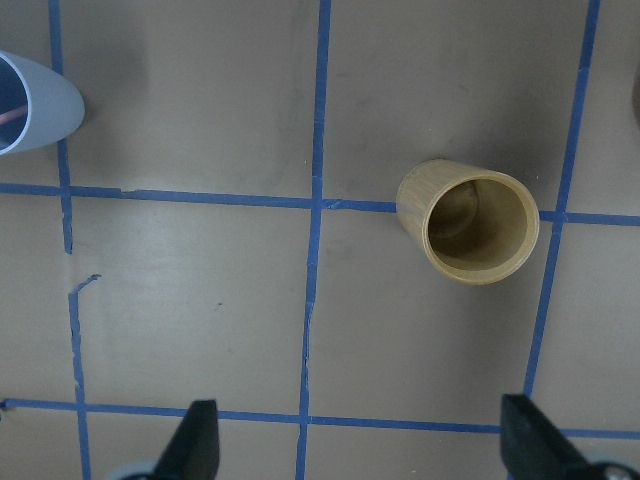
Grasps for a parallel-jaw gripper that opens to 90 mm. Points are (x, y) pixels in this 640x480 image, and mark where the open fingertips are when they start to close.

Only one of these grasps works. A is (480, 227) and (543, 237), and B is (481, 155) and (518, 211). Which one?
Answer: A

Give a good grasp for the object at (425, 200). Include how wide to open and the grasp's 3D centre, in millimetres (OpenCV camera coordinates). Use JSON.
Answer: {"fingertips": [[441, 278], [445, 164]], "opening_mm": 90, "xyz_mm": [91, -10, 357]}

